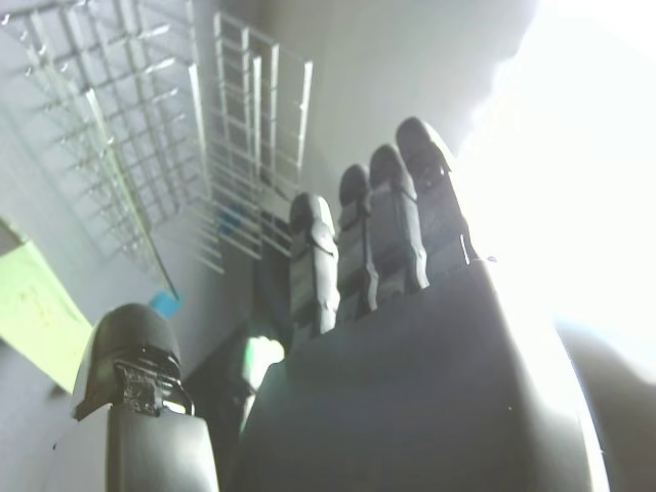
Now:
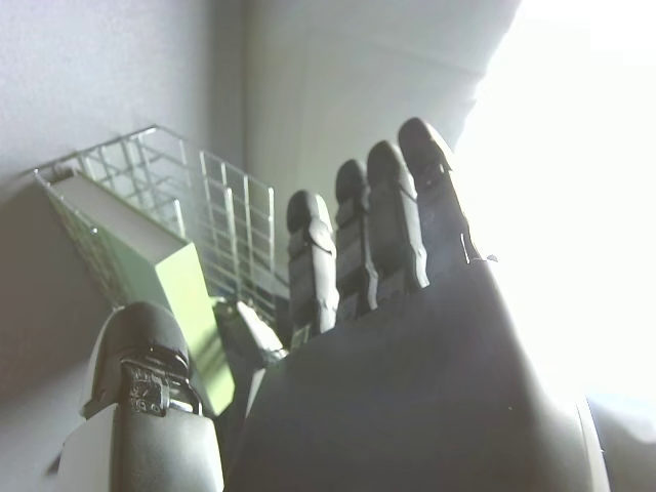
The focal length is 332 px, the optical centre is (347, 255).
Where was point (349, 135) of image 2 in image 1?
[389, 20]
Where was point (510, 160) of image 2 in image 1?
[581, 63]
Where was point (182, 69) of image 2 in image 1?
out of view
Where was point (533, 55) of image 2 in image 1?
out of view
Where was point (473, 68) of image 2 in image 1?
out of view
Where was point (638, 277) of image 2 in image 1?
out of view
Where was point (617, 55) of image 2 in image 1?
out of view
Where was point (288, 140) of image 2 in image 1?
[313, 25]
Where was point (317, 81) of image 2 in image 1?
out of view
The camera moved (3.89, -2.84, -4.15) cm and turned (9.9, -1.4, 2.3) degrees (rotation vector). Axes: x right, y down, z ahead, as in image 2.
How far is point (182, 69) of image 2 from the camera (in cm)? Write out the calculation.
Same point in image 1: out of view, so can't triangulate
Depth ≈ 31.0 cm
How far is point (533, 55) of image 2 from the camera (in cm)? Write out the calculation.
Same point in image 1: out of view, so can't triangulate
Depth ≈ 30.4 cm
